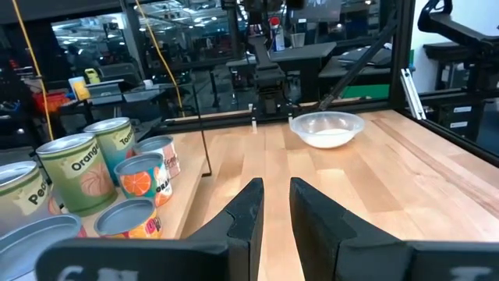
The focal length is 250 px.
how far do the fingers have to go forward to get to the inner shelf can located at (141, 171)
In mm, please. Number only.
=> 189
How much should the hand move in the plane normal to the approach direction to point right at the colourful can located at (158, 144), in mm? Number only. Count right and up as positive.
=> [-163, -87]
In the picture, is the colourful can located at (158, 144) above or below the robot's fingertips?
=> above
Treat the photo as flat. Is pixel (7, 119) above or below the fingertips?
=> above
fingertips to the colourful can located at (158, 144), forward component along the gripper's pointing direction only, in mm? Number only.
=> 288
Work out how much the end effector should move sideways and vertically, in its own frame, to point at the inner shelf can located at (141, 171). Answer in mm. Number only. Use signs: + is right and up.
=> [-150, -86]
